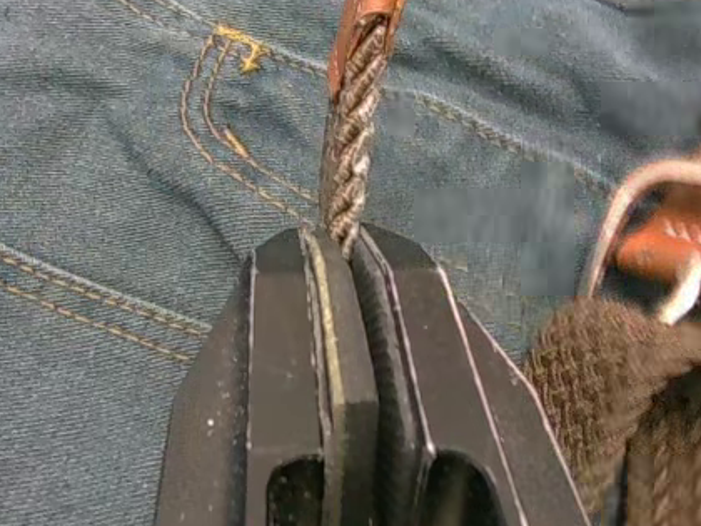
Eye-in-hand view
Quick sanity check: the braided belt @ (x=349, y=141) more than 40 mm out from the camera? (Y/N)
Y

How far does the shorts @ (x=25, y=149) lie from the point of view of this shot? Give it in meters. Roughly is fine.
0.17 m

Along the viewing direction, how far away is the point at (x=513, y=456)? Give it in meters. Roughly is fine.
0.06 m

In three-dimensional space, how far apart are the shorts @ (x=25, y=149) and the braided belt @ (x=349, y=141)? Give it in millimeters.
125 mm

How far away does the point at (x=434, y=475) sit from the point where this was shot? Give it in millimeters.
60 mm

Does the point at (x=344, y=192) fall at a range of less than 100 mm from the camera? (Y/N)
Y

